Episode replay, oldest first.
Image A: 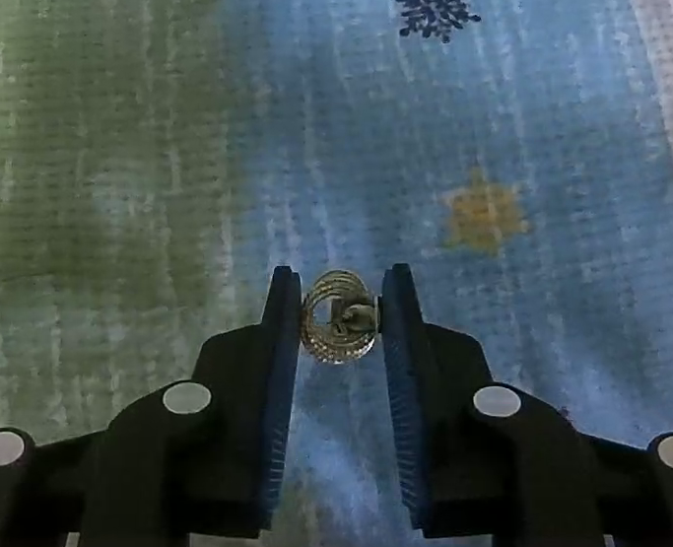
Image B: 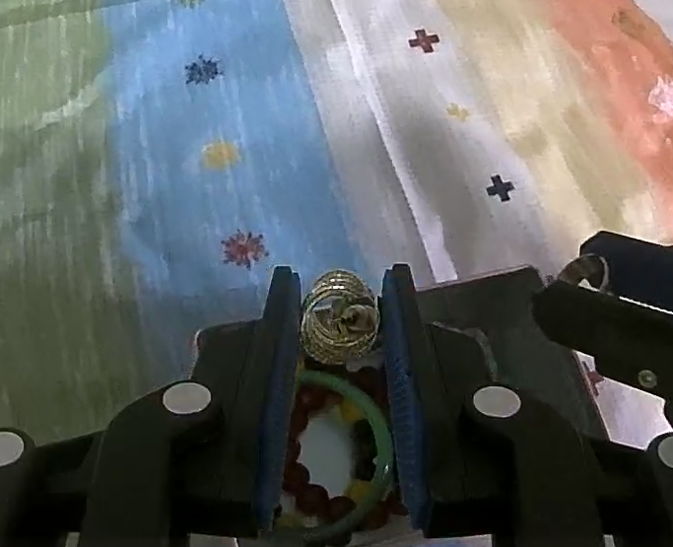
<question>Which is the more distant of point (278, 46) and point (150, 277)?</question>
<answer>I'd go with point (278, 46).</answer>
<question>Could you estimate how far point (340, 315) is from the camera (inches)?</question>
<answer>4.8 inches.</answer>
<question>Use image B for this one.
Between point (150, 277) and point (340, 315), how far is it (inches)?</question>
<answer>It's about 6.9 inches.</answer>
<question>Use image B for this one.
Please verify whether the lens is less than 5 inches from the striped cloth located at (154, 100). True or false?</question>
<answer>false</answer>
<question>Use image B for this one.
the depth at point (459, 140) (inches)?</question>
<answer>About 13.2 inches from the camera.</answer>
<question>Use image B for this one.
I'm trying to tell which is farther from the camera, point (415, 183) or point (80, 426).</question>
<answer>Farther: point (415, 183)</answer>
